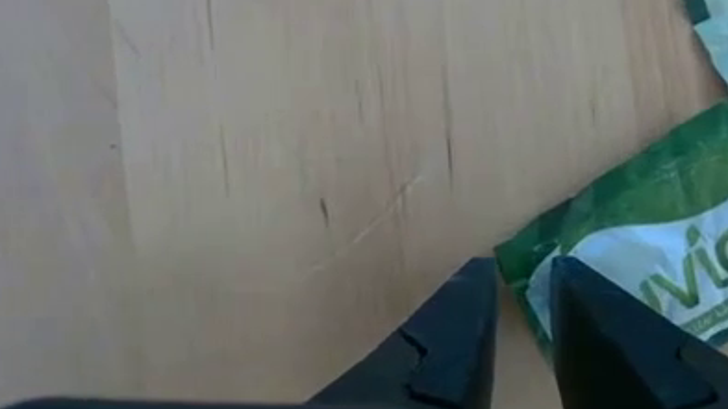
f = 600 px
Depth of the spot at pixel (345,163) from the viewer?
10.9 cm.
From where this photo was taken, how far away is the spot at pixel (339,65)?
10.9 cm.
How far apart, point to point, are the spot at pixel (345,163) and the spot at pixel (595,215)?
4.5 cm.
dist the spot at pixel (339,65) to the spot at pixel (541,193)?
4.3 cm.
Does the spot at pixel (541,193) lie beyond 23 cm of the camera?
No.
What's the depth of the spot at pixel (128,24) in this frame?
11.2 cm.
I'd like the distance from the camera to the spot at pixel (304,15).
11.0 cm.
